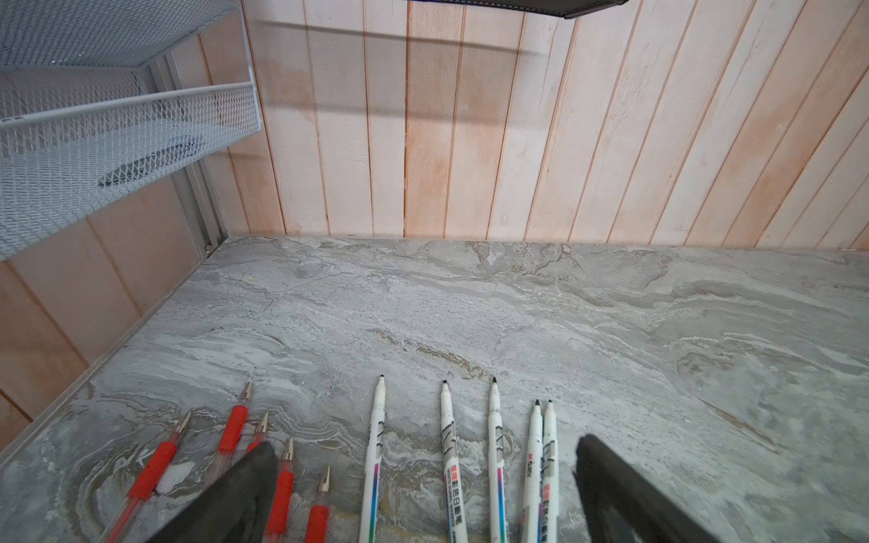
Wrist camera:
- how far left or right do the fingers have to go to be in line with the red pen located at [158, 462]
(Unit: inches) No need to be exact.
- left by 7 in
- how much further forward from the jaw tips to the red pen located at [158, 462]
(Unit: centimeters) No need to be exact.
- roughly 6 cm
